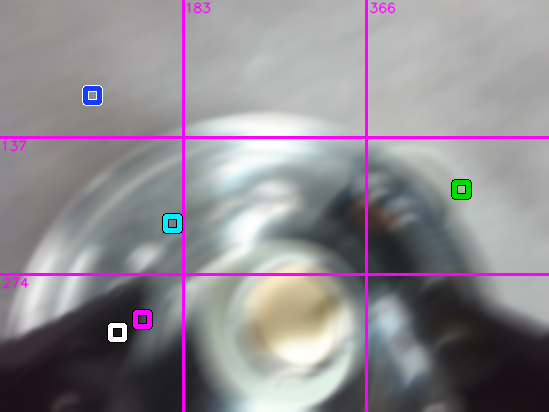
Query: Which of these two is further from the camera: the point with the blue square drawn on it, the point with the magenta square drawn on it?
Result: Between the point with the blue square drawn on it and the point with the magenta square drawn on it, the object deeper in the scene is the point with the blue square drawn on it.
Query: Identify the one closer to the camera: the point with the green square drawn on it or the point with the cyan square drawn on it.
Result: From the camera's viewpoint, the closer of the point with the green square drawn on it and the point with the cyan square drawn on it is the point with the cyan square drawn on it.
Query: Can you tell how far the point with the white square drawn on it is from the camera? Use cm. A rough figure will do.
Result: The point with the white square drawn on it lies at roughly 11 cm from the camera.
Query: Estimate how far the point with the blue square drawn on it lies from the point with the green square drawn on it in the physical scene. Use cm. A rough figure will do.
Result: The 3D distance between the point with the green square drawn on it and the point with the blue square drawn on it comes to 39 cm.
